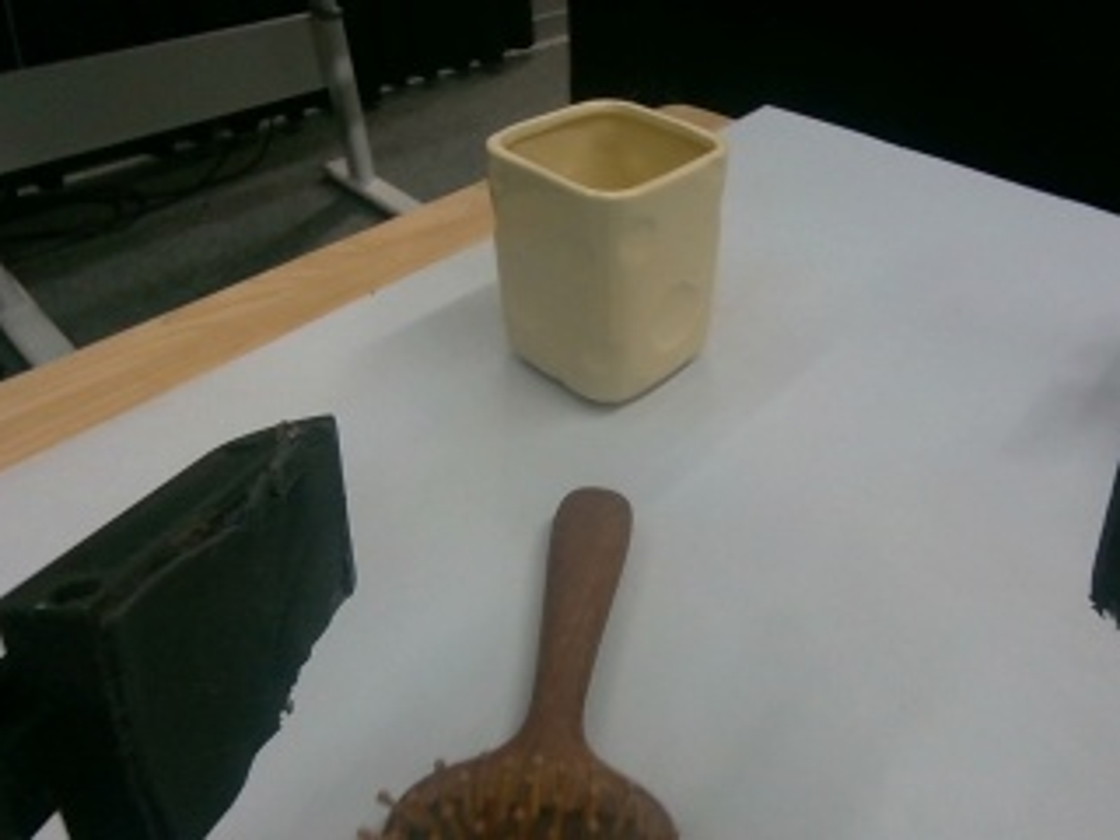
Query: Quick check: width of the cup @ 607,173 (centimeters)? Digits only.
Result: 10
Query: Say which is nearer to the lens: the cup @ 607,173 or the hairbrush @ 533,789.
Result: hairbrush
